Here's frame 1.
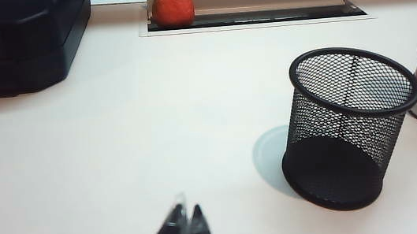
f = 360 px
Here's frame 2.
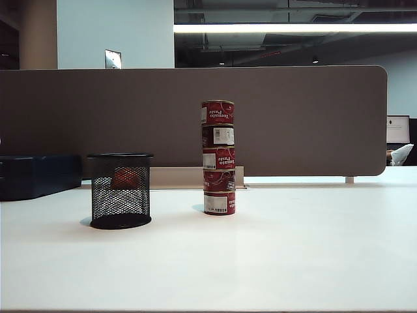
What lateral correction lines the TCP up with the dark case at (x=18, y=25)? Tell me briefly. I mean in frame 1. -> Close to 0.209 m left.
